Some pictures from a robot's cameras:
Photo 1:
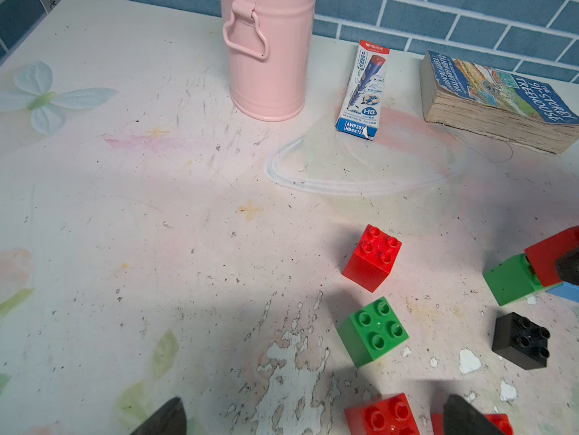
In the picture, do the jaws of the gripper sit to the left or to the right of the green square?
Left.

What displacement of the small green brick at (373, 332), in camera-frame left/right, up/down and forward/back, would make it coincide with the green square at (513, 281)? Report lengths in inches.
Right by 5.3 inches, up by 1.1 inches and forward by 2.0 inches.

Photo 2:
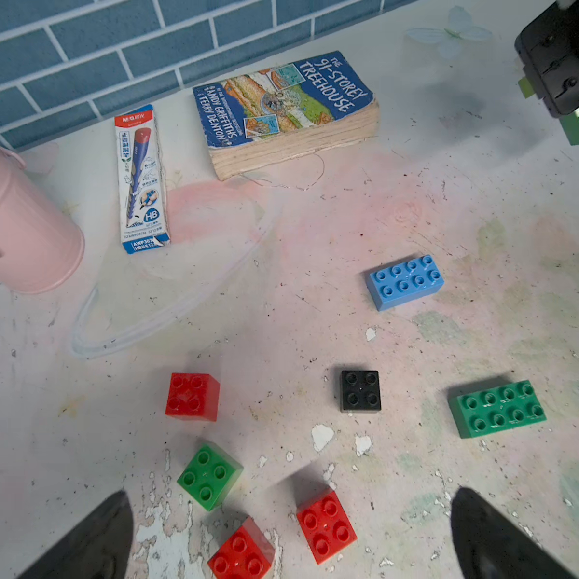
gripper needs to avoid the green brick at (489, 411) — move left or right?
Left.

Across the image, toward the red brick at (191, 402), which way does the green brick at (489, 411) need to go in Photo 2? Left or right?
Left.

